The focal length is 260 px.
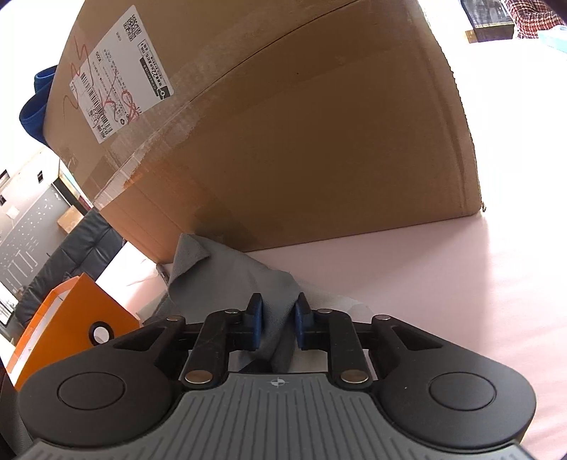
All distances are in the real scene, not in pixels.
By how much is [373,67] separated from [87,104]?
0.783 feet

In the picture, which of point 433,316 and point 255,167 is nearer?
point 433,316

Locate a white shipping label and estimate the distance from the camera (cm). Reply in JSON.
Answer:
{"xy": [117, 74], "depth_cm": 14.5}

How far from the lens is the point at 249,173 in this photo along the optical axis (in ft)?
0.586

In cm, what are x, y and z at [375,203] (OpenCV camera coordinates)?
(6.4, -2.1, 16.2)

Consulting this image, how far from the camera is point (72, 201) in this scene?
16.624 feet

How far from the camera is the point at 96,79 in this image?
0.153 metres

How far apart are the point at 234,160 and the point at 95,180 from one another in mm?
211

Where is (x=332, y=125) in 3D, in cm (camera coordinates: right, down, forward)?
(3.0, -5.9, 13.0)

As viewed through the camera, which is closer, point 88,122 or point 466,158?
point 466,158

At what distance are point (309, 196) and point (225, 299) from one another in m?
0.091

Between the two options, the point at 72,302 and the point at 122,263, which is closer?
the point at 72,302

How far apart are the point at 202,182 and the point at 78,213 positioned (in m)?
7.087

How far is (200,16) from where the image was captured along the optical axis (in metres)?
0.100

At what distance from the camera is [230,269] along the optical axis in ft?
0.639

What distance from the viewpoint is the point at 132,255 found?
0.549 m

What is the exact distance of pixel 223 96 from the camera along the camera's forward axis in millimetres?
137

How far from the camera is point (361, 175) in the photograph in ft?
0.489
